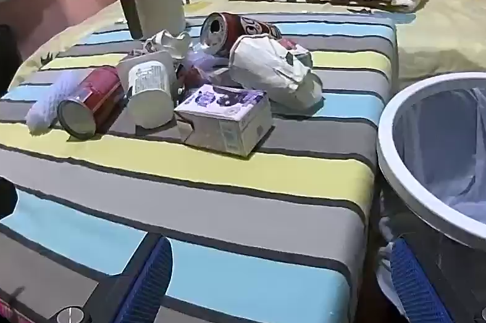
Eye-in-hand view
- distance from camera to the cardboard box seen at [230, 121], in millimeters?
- Approximately 295 millimeters
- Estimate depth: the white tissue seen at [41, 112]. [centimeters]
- Approximately 38.5 centimeters
